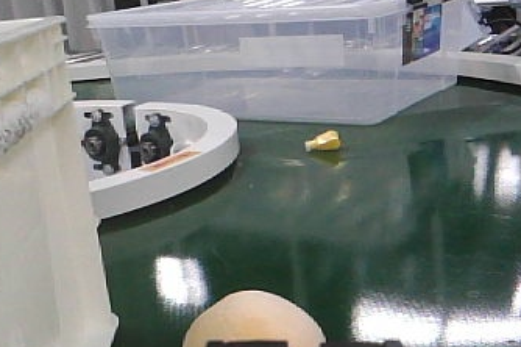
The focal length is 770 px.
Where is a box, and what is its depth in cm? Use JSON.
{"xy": [323, 53], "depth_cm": 123.8}
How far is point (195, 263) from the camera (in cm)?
67.5
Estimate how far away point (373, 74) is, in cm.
120.6
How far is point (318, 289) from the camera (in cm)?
57.7
